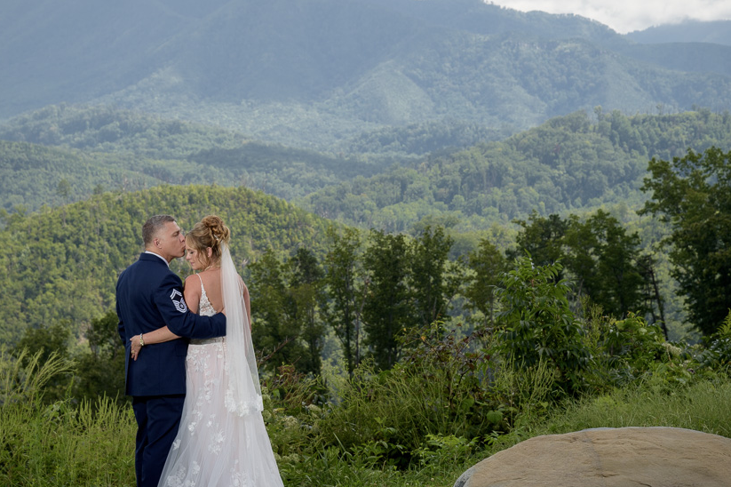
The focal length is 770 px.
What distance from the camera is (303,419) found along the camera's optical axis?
729cm

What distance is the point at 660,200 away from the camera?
40480 millimetres

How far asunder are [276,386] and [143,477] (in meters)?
3.18

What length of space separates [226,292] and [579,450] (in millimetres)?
2510

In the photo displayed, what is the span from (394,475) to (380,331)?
3865 cm

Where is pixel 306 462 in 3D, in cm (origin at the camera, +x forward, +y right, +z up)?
(616, -47, -174)

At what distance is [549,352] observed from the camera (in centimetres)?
703

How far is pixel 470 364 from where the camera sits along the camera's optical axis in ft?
23.6

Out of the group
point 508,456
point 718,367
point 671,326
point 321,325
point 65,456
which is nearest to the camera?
point 508,456

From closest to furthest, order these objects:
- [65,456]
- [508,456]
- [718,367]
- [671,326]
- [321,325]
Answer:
[508,456], [65,456], [718,367], [321,325], [671,326]

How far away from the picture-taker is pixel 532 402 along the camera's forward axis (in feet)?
21.8

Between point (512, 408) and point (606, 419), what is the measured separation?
96cm

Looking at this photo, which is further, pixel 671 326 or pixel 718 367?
pixel 671 326

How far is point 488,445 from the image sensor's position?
20.6ft

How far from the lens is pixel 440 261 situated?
4696 cm

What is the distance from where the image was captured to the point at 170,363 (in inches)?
203

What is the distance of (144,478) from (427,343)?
3899 millimetres

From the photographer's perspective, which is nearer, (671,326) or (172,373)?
(172,373)

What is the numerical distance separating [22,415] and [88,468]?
70 cm

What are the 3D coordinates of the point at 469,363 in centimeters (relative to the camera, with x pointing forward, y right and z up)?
(720, 95, -111)

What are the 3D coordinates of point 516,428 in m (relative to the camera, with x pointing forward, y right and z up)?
(6.21, 1.19, -1.47)

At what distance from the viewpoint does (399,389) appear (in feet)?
22.5

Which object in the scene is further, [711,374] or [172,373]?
[711,374]
